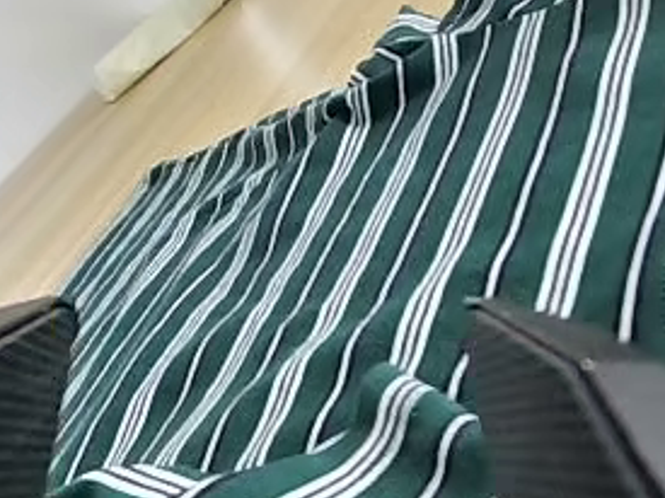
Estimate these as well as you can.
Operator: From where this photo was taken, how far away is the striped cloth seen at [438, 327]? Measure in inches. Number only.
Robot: 8.3
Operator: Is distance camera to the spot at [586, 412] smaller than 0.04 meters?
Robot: No.
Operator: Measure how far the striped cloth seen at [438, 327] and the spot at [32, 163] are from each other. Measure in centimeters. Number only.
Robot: 72.1
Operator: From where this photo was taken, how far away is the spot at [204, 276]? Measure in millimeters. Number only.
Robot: 349
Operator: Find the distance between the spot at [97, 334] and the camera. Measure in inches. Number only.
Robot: 15.0
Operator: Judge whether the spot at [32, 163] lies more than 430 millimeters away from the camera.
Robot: Yes.
